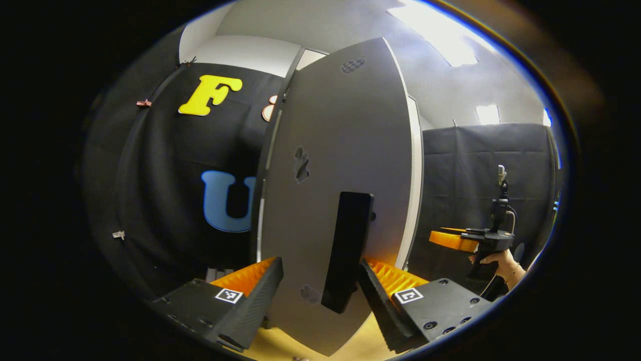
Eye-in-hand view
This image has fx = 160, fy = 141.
Point x=249, y=204 is at a depth of 25.8 inches.
The real-world distance between point x=280, y=109 and point x=221, y=190 is approximately 18.8 inches.
Looking at point x=221, y=190 and point x=451, y=213, the one further back is point x=451, y=213.
A string stretched from point x=239, y=150 to point x=249, y=204 would measure 10.9 inches.
For point x=280, y=109 versus point x=211, y=146, closer to the camera is point x=280, y=109.
Relative to the camera, point x=441, y=214 sits at a depth of 35.3 inches.
